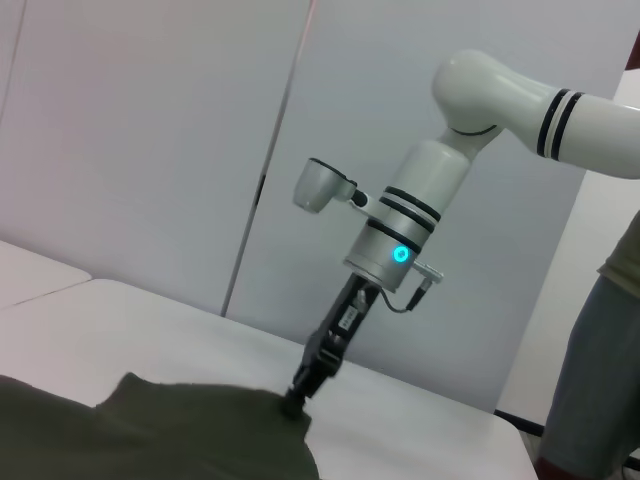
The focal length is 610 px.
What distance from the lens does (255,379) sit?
25.97 inches

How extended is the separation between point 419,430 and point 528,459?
127mm

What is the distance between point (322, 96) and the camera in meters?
0.776

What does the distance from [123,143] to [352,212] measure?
32.3 cm

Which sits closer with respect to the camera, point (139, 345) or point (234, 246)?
point (139, 345)

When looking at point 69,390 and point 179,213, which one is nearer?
point 69,390

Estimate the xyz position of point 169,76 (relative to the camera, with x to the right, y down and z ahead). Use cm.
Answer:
(-18.8, -21.9, 80.2)

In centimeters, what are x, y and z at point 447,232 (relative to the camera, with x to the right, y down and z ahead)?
(17.2, -1.4, 78.0)

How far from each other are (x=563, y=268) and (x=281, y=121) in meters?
1.529

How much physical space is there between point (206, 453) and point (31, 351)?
21.1 cm

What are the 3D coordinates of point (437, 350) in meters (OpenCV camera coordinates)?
(0.163, 0.141, 0.804)

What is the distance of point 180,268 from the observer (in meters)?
0.837

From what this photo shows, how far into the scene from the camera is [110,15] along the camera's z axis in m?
0.804

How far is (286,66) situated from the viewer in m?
0.777

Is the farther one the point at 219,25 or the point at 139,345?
the point at 219,25

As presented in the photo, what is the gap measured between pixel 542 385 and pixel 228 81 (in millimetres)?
1716

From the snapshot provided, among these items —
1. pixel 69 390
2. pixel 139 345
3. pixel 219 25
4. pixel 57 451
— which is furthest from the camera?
pixel 219 25

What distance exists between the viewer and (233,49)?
78.4 cm

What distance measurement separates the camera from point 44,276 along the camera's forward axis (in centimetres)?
77.9

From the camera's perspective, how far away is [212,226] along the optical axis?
822 mm

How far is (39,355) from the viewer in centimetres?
57.0

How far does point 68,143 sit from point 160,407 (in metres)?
0.458

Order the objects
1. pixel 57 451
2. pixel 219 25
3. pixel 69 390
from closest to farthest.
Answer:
pixel 57 451 → pixel 69 390 → pixel 219 25
